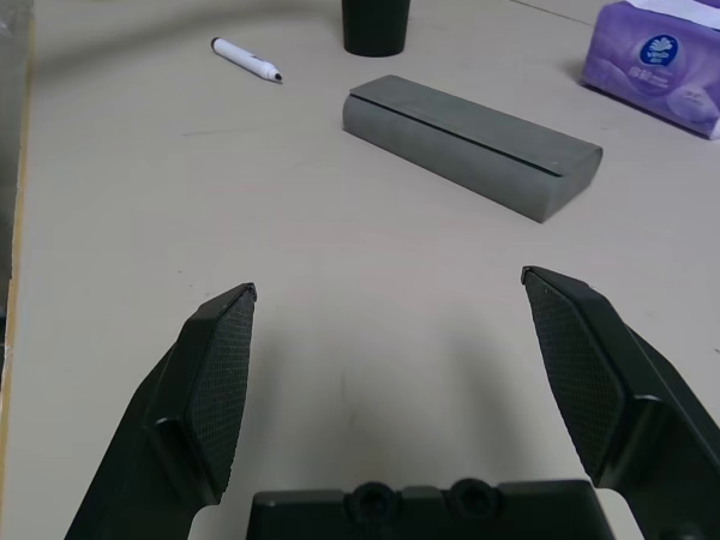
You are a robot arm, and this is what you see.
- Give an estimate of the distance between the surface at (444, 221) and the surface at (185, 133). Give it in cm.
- 19.6 centimetres.
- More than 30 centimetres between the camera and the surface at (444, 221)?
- No.
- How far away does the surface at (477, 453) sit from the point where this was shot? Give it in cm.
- 15.2 centimetres.
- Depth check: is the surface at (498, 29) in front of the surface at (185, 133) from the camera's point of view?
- No.
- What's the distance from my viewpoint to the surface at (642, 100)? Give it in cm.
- 36.2 centimetres.
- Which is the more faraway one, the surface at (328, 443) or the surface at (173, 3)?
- The surface at (173, 3).
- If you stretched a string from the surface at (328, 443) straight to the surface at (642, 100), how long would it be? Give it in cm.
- 36.2 centimetres.
